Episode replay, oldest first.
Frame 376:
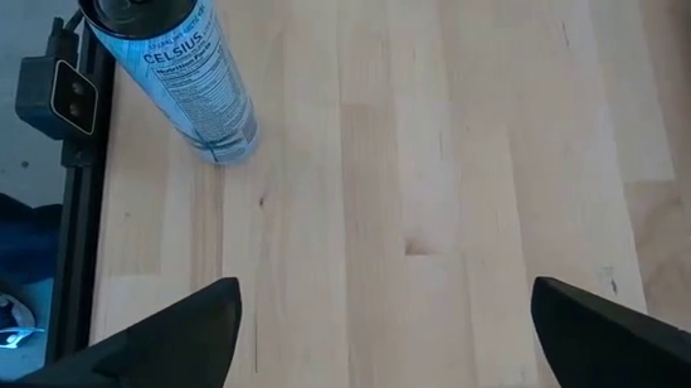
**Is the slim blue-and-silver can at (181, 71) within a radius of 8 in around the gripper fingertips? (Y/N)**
Y

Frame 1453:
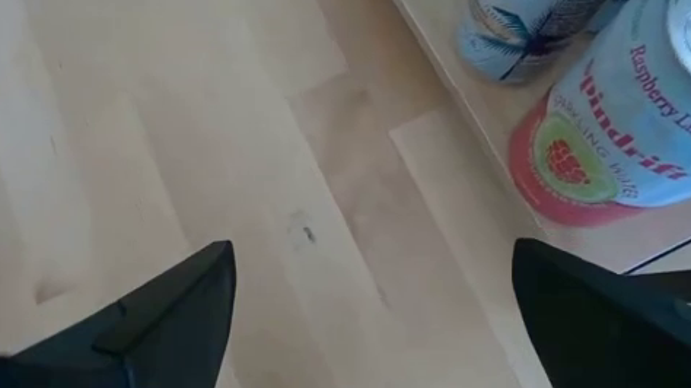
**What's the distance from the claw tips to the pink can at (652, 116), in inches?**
3.7 in

